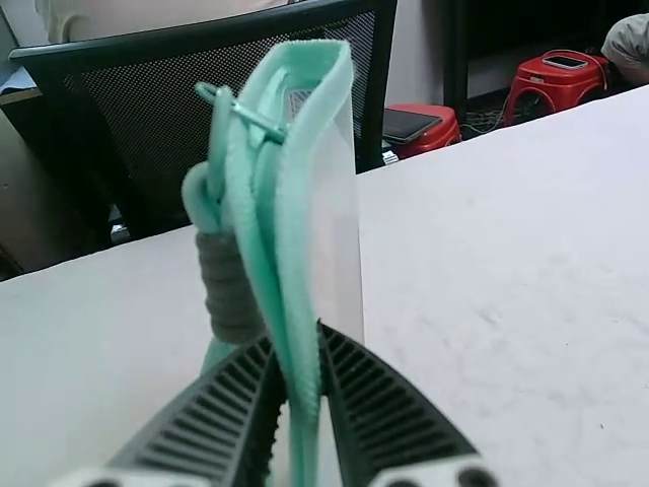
1. Of the spot at pixel (130, 378) and the spot at pixel (377, 384), which has the smaller depth?
A) the spot at pixel (377, 384) B) the spot at pixel (130, 378)
A
2. I'd like the distance from the camera to the spot at pixel (304, 328).
A) 2 in B) 5 in
B
3. What depth does the camera see the spot at pixel (121, 354) at?
A) 8 in B) 5 in C) 14 in
C
4. From the camera's point of view, is the spot at pixel (450, 455) or the spot at pixel (443, 383) farther away?
A) the spot at pixel (450, 455) B) the spot at pixel (443, 383)
B
5. What's the length of the vector from the spot at pixel (465, 329) to the spot at pixel (121, 354)?
A) 22 in B) 10 in
B
6. Distance of the spot at pixel (465, 329) from the lens?
A) 12 in B) 24 in
A
7. Using depth, how far is the spot at pixel (443, 383) from the spot at pixel (130, 378)?
A) 9 in B) 17 in
A
